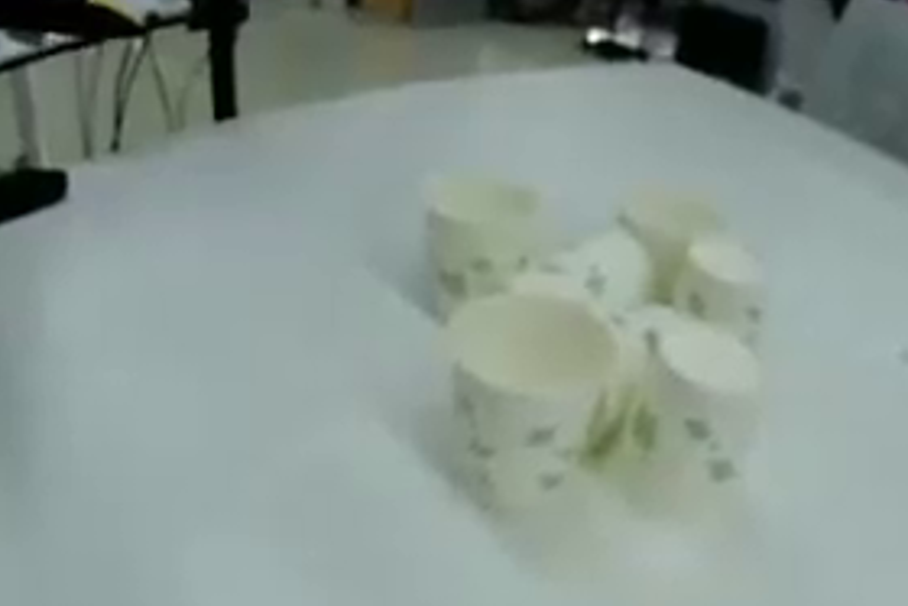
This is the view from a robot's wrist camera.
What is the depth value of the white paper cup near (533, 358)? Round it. 29 cm.
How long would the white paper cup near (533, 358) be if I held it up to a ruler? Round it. 9 cm.
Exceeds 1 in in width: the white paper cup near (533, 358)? Yes.
